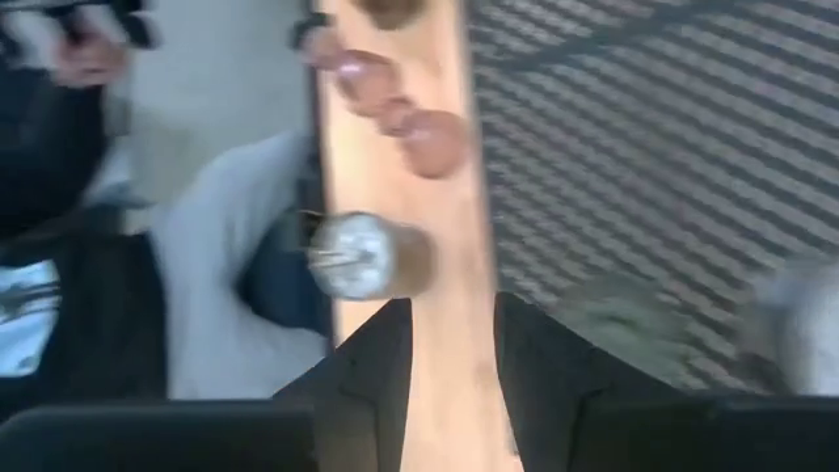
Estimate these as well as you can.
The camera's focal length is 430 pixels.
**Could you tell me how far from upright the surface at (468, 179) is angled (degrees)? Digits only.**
90

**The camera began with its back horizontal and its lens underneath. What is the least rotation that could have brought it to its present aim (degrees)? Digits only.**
26

